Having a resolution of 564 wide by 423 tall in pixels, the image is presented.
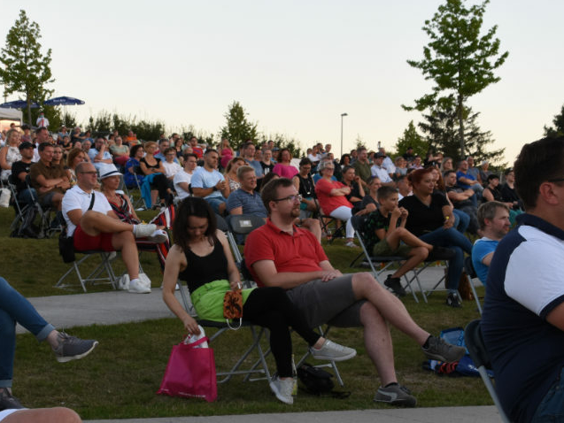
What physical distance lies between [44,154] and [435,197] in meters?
6.46

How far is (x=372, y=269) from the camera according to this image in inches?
463

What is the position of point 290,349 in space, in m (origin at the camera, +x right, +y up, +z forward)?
(0.06, -0.93, 6.37)

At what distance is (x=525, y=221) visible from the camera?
3.26m

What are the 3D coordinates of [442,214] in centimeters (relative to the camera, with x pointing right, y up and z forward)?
(201, -4, 1186)

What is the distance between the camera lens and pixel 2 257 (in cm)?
1253

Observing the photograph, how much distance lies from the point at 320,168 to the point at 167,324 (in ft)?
33.4

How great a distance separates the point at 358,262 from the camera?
13640 millimetres

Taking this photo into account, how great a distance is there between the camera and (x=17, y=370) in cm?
693

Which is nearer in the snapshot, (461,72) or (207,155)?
(207,155)

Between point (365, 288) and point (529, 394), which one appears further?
point (365, 288)

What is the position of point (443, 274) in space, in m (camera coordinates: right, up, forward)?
(2.39, -0.94, 13.95)

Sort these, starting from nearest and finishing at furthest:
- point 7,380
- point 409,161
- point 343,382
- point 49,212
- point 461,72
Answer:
point 7,380, point 343,382, point 49,212, point 409,161, point 461,72

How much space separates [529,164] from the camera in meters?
3.42

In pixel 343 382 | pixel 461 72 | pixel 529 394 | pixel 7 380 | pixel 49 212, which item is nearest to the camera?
pixel 529 394

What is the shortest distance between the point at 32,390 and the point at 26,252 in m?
6.85

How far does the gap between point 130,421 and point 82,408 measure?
0.58 m

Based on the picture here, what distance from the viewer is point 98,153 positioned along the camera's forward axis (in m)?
20.9

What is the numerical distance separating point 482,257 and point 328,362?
1641 millimetres

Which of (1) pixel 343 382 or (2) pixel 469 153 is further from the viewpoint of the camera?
(2) pixel 469 153

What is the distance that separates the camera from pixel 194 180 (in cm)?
1524

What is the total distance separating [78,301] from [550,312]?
7.76m

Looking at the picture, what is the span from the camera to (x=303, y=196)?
59.4ft
